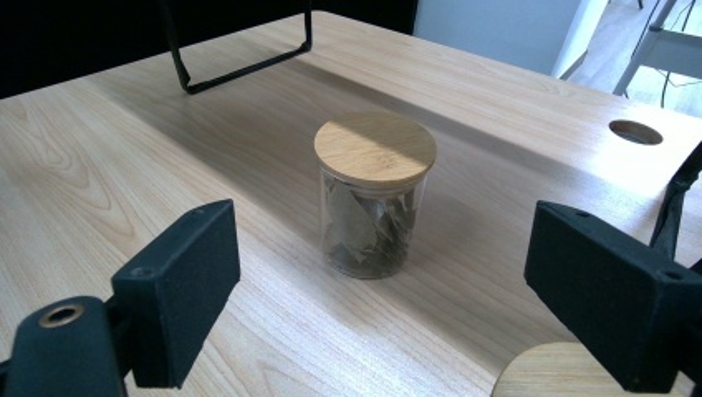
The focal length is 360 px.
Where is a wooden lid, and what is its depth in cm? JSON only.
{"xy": [373, 146], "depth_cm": 19.6}
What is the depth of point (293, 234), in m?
0.26
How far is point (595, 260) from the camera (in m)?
0.07
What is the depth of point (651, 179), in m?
0.32
